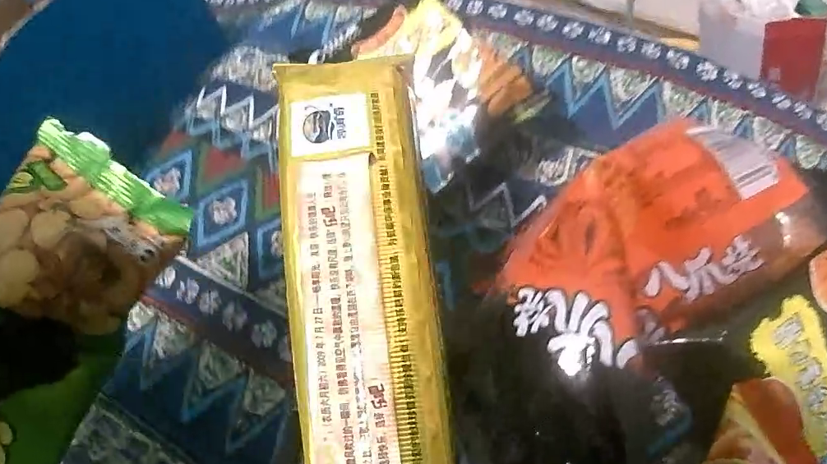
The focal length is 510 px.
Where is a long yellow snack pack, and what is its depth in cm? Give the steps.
Location: (372, 346)
Edges: (303, 454), (452, 439)
Apparent span = sqrt((452 - 303)^2 + (454 - 439)^2) = 150 px
True span ≈ 2.9 cm
Depth = focal length * true span / apparent span = 510 * 2.9 / 150 = 9.9 cm
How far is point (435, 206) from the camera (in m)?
0.217
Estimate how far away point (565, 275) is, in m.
0.127
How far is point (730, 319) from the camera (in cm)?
14.0
